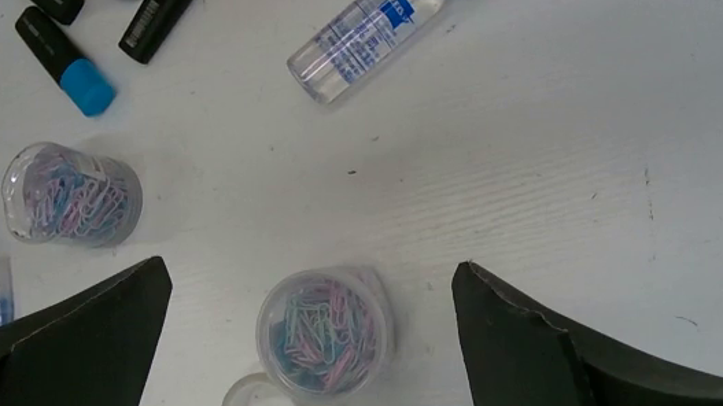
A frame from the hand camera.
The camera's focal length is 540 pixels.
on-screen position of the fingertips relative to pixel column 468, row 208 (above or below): below
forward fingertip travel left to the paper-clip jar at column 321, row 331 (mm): 27
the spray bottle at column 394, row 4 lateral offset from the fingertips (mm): 36 right
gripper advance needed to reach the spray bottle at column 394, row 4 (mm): 168
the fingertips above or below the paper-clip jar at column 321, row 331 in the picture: above
